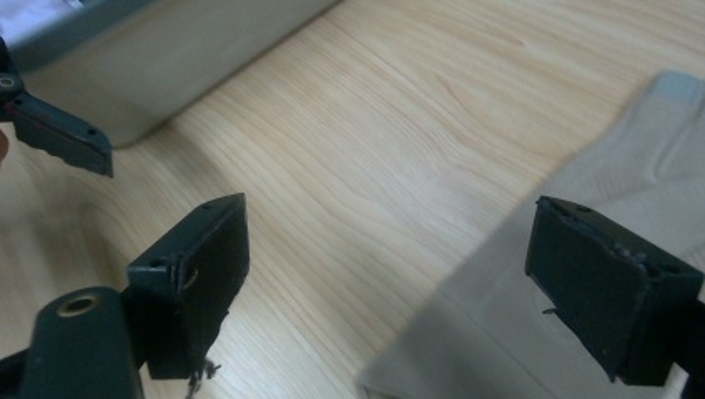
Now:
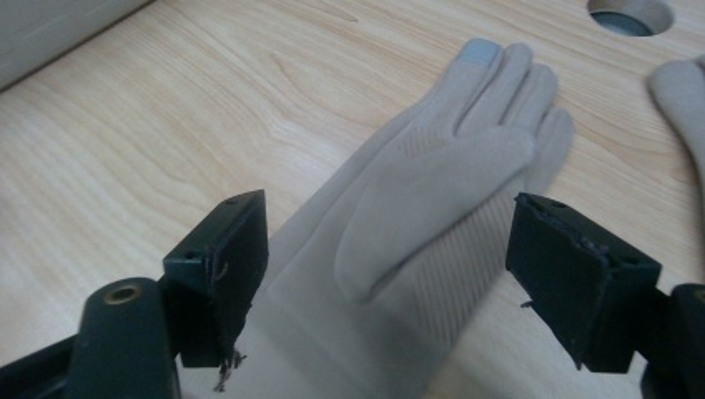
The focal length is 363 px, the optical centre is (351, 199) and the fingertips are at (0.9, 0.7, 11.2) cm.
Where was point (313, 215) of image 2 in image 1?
[506, 244]
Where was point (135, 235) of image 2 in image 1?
[329, 245]
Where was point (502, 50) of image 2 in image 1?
[701, 84]
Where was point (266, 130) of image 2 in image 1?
[442, 153]
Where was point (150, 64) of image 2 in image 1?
[320, 80]
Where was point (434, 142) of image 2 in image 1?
[633, 182]
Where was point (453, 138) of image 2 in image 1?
[654, 180]
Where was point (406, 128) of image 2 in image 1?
[597, 165]
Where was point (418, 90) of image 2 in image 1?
[595, 121]
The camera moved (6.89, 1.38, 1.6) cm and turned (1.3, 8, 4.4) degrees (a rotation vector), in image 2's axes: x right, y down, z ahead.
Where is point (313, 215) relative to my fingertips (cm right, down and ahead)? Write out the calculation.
Same point in image 1: (506, 244)
Lens distortion: small
Corrected for the turn = (506, 244) rotated by (-1.3, -8, -4.4) degrees = (453, 240)
Parallax in x = 453 - 313 = 140 px
Pixels from centre = 453 - 351 = 102 px
Depth = (focal length * move right - pixels from centre * move ahead) / parallax = (363 * 6.89 - 102 * 1.6) / 140 = (2501.07 - 163.2) / 140 = 2337.87 / 140 = 16.7 cm
Right of the camera = (x - centre x) * depth / focal length = (313 - 351) * 16.7 / 363 = -1.7 cm
Down from the camera = (y - centre y) * depth / focal length = (215 - 199) * 16.7 / 363 = 0.7 cm
From the fingertips = (right, down, depth) - fingertips = (-1.7, 0.7, 16.7) - (0.9, 0.7, 11.2) = (-2.6, 0.0, 5.5) cm
Between the fingers? no
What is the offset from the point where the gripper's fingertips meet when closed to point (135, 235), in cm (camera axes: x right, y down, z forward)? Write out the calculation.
Same point in image 1: (329, 245)
Lens distortion: small
Corrected for the turn = (329, 245) rotated by (-1.3, -8, -4.4) degrees = (281, 258)
Parallax in x = 281 - 135 = 146 px
Pixels from centre = 281 - 351 = -70 px
Depth = (focal length * move right - pixels from centre * move ahead) / parallax = (363 * 6.89 - (-70) * 1.6) / 146 = (2501.07 - (-112)) / 146 = 2613.07 / 146 = 17.9 cm
Right of the camera: about -10.8 cm
Down from the camera: about 1.8 cm
From the fingertips = (right, down, depth) - fingertips = (-10.8, 1.8, 17.9) - (0.9, 0.7, 11.2) = (-11.7, 1.1, 6.7) cm
Between the fingers? no
